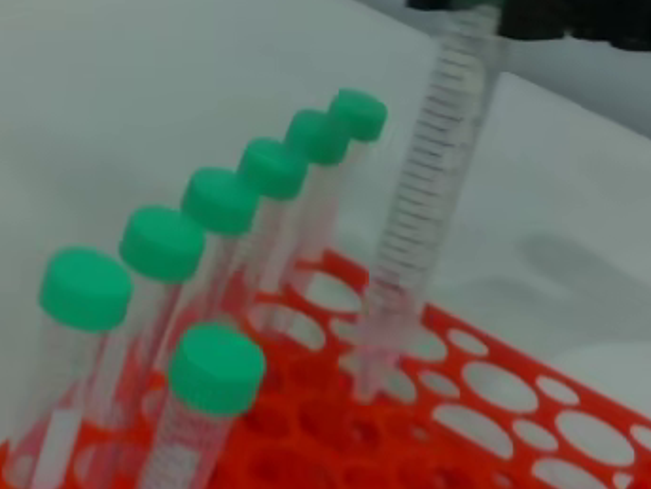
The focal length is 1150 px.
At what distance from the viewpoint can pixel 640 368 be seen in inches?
23.13

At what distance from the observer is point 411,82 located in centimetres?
83.2

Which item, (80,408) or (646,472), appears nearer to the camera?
(80,408)

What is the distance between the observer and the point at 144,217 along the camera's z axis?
0.294 meters

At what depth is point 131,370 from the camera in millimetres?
308

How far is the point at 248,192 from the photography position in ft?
1.086

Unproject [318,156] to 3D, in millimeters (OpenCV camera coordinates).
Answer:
(-2, -29, 389)

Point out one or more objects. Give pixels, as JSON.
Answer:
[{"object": "test tube", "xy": [426, 201]}]

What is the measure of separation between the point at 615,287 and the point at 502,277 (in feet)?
0.259

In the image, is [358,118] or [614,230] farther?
[614,230]

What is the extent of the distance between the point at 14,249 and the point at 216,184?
180 mm

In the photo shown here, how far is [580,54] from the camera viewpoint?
93.2 cm

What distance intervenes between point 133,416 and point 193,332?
0.243 feet

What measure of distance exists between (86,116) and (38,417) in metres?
0.350

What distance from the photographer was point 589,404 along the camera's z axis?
0.445m

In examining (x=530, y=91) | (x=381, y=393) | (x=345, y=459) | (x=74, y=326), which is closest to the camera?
(x=74, y=326)

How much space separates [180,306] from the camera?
0.323 m

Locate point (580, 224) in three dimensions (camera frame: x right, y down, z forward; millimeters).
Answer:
(152, -11, 720)
